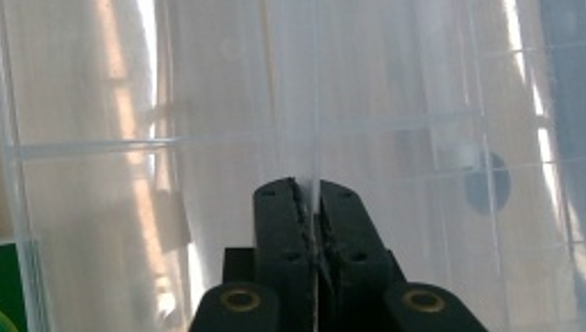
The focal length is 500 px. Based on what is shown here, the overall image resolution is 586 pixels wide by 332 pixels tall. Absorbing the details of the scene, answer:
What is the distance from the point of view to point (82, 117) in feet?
0.865

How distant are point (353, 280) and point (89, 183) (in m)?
0.219

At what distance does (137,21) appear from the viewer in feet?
0.900

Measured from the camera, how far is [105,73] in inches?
10.58

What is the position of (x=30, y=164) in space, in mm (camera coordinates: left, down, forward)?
(139, -1, 253)

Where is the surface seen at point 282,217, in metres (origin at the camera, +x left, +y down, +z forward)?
(0.002, 0.010, 0.095)

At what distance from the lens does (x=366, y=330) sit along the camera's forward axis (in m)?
0.079

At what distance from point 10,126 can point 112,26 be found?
7.7 centimetres

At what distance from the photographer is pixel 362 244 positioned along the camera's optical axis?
84mm

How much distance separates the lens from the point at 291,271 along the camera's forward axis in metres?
0.080

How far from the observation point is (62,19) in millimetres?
266

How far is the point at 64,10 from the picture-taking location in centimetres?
26.6

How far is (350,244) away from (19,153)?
9.01 inches

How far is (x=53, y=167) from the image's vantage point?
0.257 m

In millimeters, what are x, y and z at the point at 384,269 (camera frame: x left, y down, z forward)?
(-14, 16, 79)
